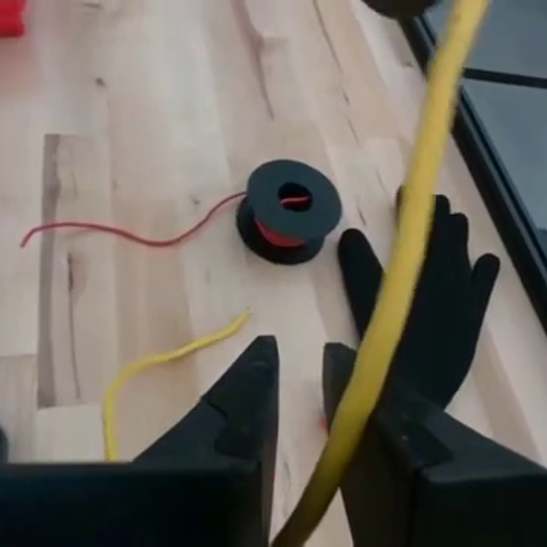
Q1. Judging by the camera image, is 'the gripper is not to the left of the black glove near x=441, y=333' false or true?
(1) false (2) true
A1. 1

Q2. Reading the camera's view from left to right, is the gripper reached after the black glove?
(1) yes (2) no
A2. 2

